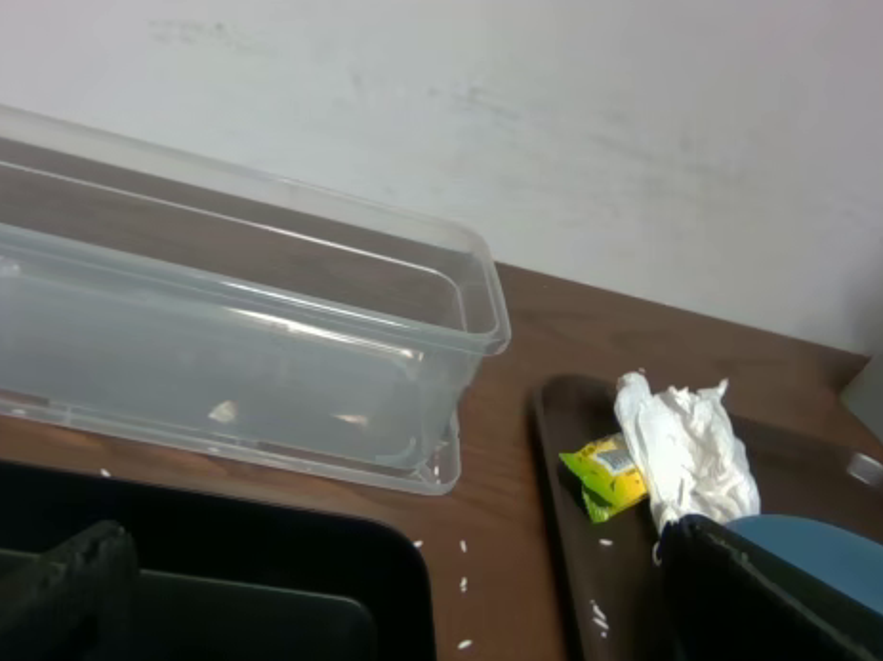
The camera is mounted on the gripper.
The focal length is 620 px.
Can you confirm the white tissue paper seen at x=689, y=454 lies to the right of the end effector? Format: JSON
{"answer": true}
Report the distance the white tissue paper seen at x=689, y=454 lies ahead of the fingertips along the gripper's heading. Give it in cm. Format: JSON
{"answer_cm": 22.0}
